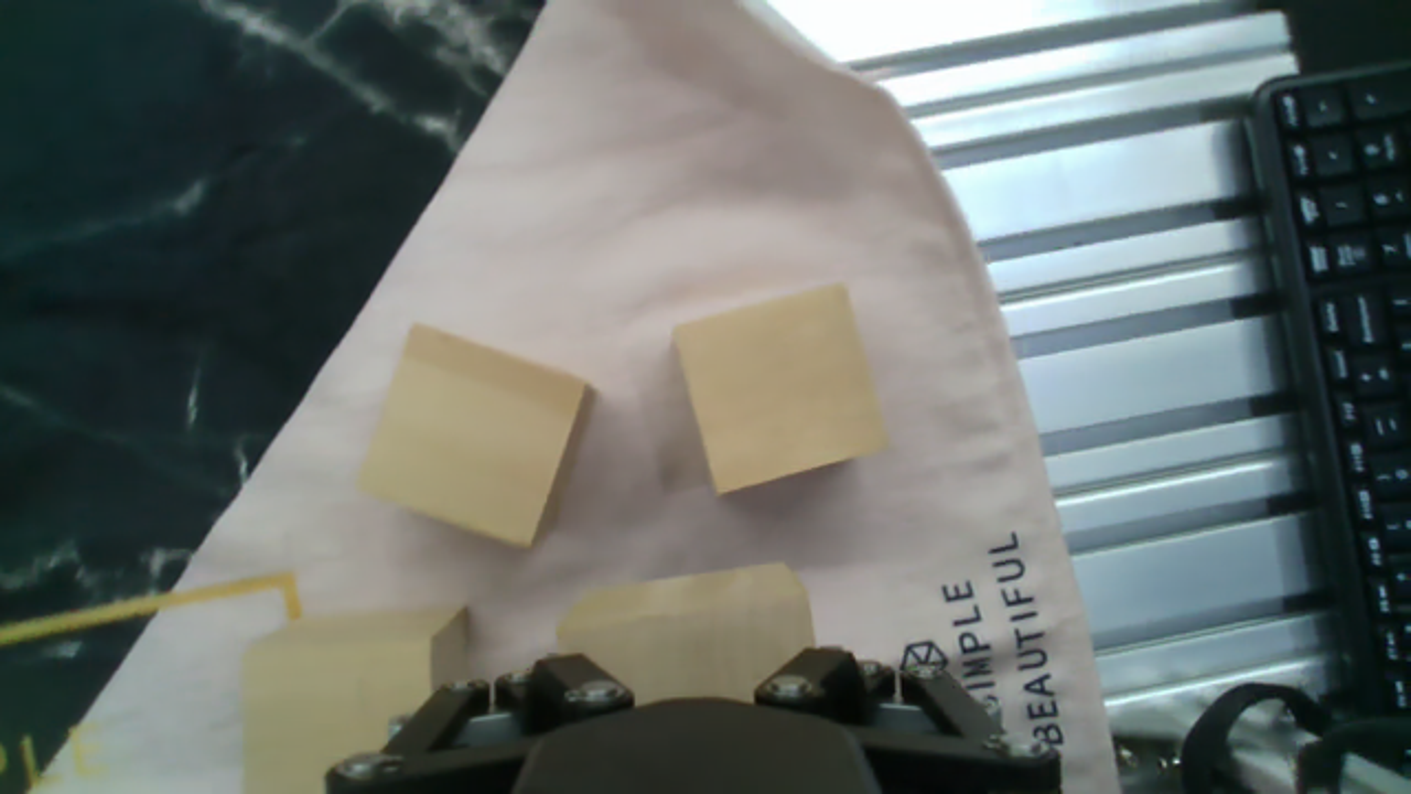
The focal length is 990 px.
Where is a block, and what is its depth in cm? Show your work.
Position in the image: (781, 393)
Edges: (695, 410), (865, 364)
Apparent size = √((865 − 695)² + (410 − 364)²) = 176 px
Physical size ≈ 5.9 cm
Depth = focal length × physical size / apparent size = 990 × 5.9 / 176 = 33.2 cm
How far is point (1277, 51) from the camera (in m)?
0.404
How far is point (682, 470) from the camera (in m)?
0.384
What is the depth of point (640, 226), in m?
0.388
